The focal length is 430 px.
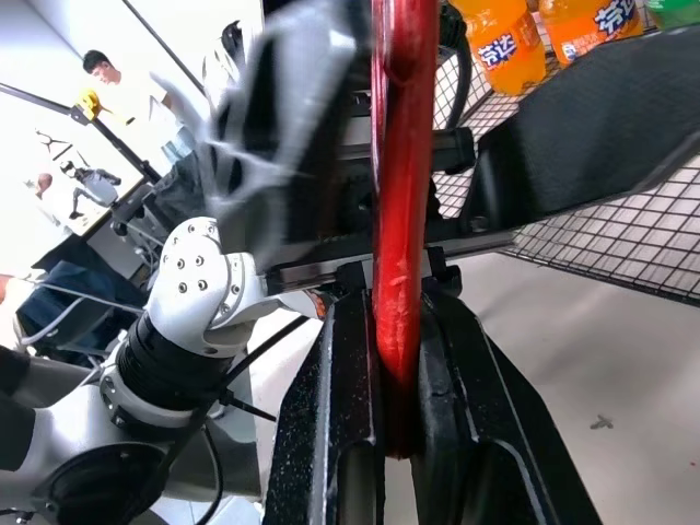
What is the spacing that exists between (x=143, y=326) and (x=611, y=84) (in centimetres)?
22.8

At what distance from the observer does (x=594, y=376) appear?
0.647 feet

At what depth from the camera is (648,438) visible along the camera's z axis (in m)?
0.168

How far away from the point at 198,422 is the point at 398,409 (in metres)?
0.217

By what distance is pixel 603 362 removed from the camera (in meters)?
0.199

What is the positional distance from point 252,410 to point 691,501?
0.767 feet

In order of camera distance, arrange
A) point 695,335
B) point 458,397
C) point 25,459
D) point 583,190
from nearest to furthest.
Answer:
1. point 458,397
2. point 583,190
3. point 695,335
4. point 25,459

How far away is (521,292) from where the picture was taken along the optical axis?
0.845ft

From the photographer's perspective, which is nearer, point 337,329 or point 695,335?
point 337,329

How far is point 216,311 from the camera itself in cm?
21.6

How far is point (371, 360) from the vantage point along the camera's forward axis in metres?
0.068

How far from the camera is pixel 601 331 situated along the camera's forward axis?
0.210m

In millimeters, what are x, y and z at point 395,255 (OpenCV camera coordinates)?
(8, -1, 63)

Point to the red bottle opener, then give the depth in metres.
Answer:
(397, 219), 0.062 metres

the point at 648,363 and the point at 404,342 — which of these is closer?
the point at 404,342

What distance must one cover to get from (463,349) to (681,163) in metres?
0.053

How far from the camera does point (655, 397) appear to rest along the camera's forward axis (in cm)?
17.6

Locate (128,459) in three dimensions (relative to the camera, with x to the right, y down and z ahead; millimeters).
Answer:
(-121, 111, 240)
